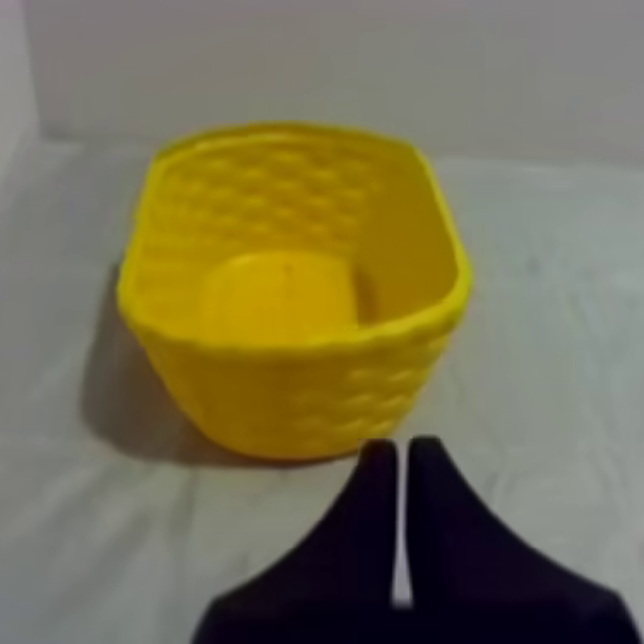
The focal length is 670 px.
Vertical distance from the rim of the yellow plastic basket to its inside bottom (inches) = 4.5
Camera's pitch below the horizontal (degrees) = 42
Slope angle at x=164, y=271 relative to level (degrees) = 81
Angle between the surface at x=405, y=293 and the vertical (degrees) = 13
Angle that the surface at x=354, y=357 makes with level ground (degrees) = 85
